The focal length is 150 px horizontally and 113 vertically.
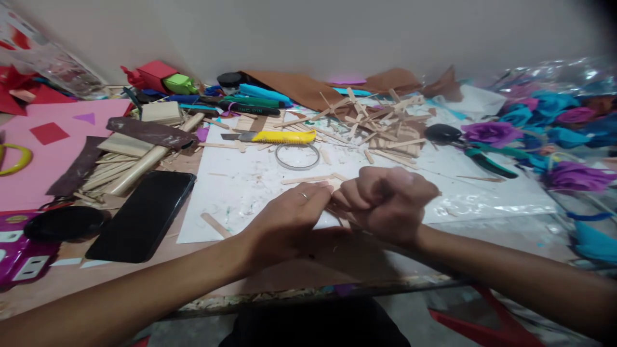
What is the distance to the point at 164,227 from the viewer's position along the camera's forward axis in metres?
0.21

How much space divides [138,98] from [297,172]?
0.43 metres

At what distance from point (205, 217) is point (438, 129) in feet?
1.60

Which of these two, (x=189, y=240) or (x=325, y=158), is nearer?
(x=189, y=240)

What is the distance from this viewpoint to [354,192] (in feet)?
0.47

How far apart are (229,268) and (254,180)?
0.513 feet

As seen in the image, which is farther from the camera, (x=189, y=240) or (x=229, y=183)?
(x=229, y=183)

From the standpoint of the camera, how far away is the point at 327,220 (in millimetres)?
225

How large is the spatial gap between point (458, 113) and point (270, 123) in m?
0.45

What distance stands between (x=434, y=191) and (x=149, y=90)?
0.60 m

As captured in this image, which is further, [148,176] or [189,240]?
[148,176]

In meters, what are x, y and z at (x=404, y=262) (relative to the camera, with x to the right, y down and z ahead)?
(0.136, 0.153, 0.204)

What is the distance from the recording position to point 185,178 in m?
0.25

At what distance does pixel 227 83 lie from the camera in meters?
0.34

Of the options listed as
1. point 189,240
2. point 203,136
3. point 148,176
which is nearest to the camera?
point 189,240

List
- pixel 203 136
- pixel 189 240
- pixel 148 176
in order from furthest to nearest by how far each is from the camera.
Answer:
pixel 203 136 > pixel 148 176 > pixel 189 240

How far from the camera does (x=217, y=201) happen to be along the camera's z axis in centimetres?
23.8

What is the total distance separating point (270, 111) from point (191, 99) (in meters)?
0.19

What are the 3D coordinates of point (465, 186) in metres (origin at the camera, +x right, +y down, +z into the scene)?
(0.291, 0.024, 0.274)

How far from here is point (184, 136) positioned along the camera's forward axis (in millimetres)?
277

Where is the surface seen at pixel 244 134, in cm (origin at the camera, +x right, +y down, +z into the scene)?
(-11.2, -10.8, 29.6)

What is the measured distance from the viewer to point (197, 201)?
0.24 meters

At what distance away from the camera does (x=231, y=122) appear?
1.057ft
